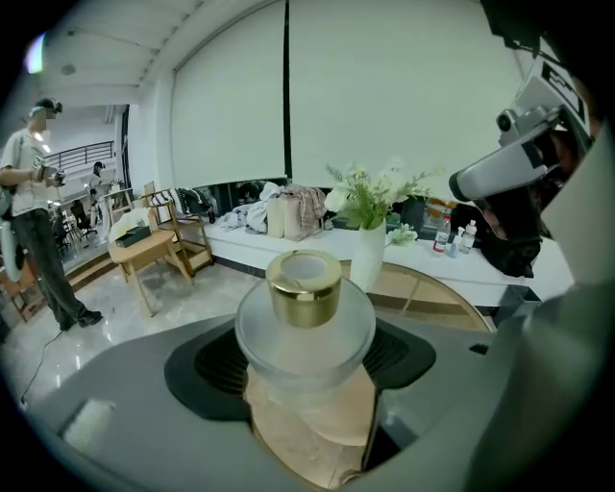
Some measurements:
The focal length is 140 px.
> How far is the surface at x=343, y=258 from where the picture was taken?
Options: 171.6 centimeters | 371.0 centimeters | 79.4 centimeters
79.4 centimeters
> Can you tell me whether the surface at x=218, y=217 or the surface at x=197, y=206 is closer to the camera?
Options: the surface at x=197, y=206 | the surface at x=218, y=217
the surface at x=197, y=206
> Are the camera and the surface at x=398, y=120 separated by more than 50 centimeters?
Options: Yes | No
Yes
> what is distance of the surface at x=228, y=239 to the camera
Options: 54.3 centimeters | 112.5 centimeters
112.5 centimeters
